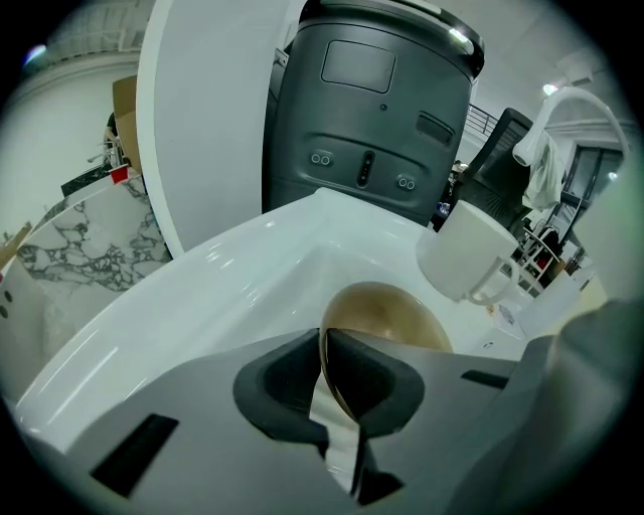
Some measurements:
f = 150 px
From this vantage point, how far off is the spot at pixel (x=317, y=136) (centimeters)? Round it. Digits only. 32
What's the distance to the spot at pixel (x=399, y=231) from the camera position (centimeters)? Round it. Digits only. 21
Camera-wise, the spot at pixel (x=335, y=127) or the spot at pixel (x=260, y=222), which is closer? spot at pixel (x=260, y=222)
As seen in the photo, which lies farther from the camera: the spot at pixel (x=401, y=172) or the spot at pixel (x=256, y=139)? spot at pixel (x=401, y=172)
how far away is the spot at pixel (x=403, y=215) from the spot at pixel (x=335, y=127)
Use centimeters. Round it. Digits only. 30
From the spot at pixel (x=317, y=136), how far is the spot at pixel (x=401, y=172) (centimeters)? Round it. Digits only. 23
